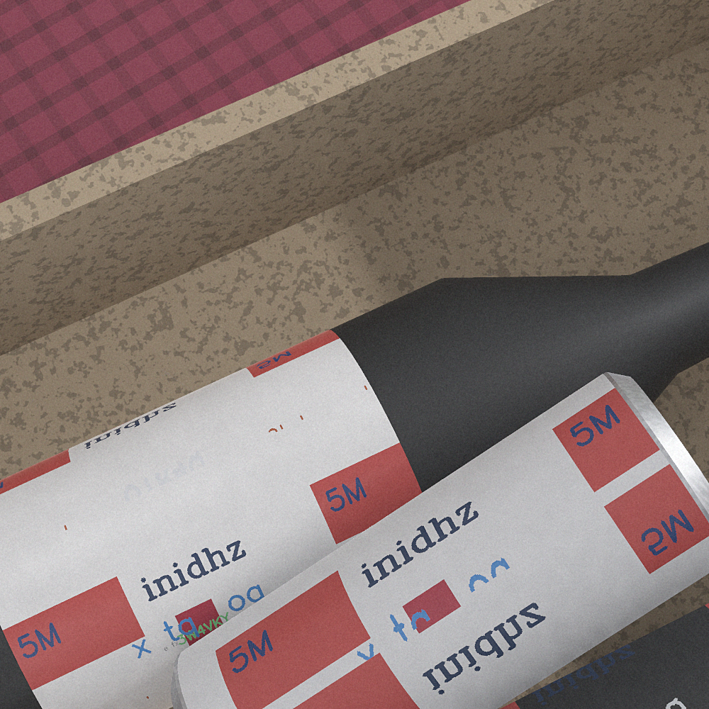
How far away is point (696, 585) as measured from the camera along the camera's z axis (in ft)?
1.44

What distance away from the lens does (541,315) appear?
1.300 ft

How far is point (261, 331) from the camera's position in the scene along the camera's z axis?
18.45 inches

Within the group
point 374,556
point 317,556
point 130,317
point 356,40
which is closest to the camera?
point 374,556

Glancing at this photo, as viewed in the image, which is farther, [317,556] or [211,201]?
[211,201]

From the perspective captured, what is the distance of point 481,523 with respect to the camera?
1.095 ft

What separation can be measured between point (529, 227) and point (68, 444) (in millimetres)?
164

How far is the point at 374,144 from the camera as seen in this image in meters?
0.46

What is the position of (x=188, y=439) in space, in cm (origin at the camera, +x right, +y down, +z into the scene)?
(-4.3, 2.2, 38.2)

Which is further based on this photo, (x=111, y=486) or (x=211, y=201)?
(x=211, y=201)

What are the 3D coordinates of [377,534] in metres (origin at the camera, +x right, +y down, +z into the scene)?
(0.005, 0.043, 0.349)

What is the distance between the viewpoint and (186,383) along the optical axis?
0.46 m

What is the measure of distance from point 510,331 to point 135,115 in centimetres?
17.6

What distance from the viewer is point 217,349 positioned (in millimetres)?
467

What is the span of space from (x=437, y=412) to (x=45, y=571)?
0.11m

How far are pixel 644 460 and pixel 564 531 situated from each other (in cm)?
2.4

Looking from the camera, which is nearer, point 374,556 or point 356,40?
point 374,556

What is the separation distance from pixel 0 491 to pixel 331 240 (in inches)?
5.72

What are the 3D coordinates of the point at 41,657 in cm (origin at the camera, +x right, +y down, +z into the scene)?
(-7.8, 7.5, 36.5)

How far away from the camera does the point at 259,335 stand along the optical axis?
1.536ft

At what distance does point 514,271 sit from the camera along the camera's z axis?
47.4cm

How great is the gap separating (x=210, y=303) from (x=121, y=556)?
124mm

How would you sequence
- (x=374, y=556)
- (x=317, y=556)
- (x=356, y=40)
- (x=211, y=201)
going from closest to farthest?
(x=374, y=556)
(x=317, y=556)
(x=211, y=201)
(x=356, y=40)
